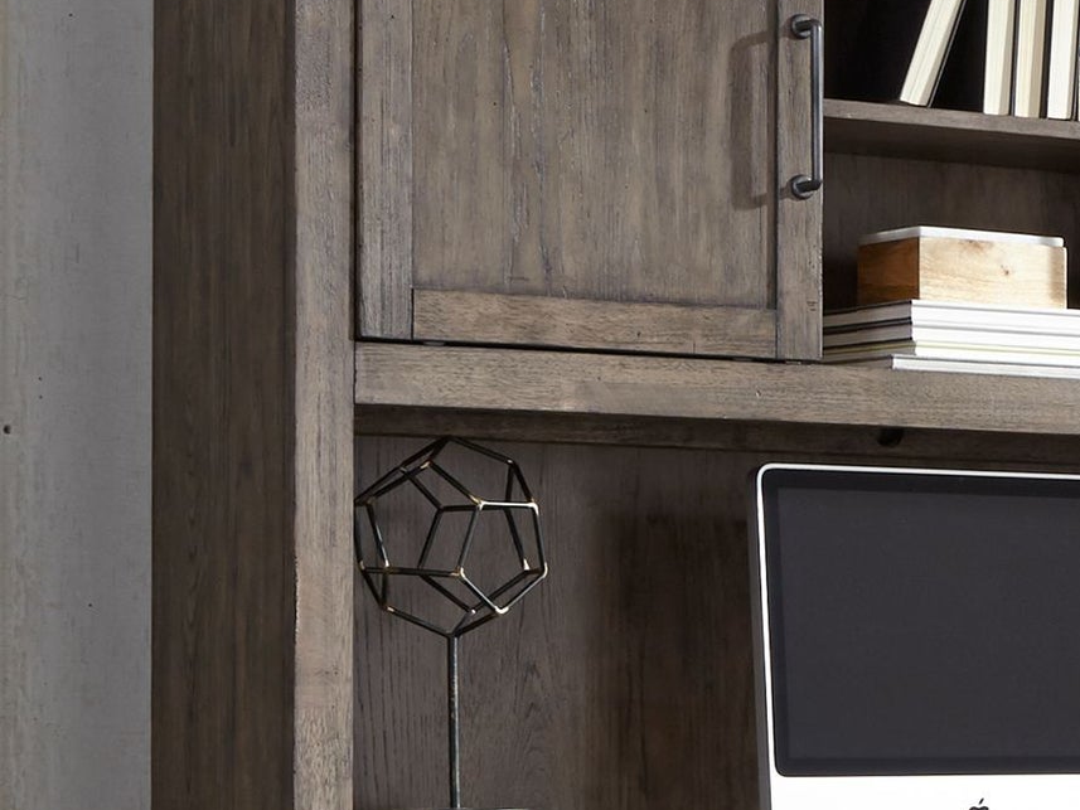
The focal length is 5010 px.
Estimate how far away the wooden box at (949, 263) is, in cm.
540.8
